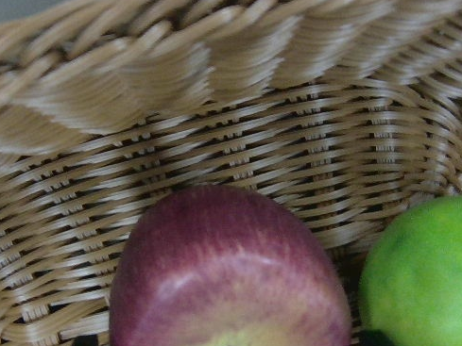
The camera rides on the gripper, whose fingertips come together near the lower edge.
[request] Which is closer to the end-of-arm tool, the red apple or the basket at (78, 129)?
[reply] the red apple
